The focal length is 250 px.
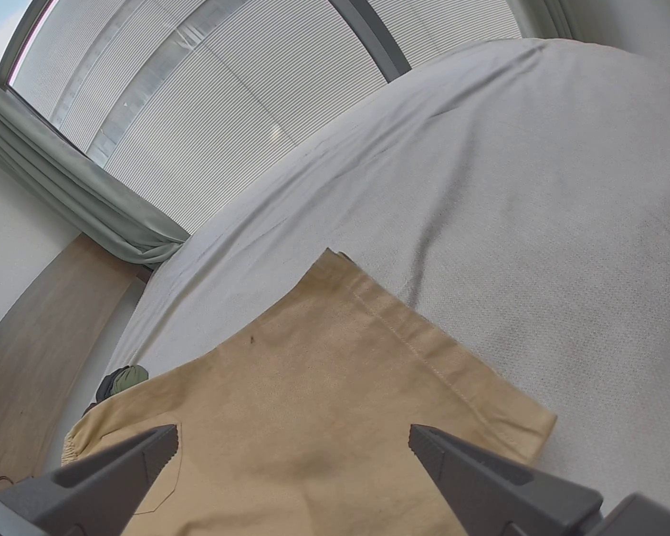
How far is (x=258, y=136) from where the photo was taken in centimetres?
106.7

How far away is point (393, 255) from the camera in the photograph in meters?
0.24

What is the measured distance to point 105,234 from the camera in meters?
0.91

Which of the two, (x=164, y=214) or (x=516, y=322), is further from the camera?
(x=164, y=214)

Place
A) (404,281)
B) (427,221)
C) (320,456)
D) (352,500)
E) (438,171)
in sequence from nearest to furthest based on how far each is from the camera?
1. (352,500)
2. (320,456)
3. (404,281)
4. (427,221)
5. (438,171)

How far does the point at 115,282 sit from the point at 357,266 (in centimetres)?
131.1

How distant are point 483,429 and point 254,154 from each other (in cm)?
126.5

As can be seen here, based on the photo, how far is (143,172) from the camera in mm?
994

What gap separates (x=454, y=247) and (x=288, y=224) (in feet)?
1.00

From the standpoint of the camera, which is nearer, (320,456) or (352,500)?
(352,500)

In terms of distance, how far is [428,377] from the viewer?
0.498 feet

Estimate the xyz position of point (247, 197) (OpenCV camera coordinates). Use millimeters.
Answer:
(-312, -265, 869)

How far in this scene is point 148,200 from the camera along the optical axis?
1.07 metres

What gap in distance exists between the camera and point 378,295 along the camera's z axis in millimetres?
217

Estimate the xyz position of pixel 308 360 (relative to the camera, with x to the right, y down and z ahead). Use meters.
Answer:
(-0.023, 0.081, 0.208)

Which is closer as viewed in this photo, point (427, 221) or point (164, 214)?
point (427, 221)

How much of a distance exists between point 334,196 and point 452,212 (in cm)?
22.1

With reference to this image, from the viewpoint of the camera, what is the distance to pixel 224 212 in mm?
983

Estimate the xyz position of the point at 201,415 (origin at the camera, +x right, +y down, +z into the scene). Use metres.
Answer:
(-0.133, 0.148, 0.197)

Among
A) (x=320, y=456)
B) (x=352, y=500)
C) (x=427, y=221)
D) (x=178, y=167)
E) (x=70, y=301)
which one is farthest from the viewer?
(x=178, y=167)

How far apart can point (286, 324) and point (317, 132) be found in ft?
3.02

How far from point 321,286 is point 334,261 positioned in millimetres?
29

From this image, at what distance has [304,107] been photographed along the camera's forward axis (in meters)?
1.04
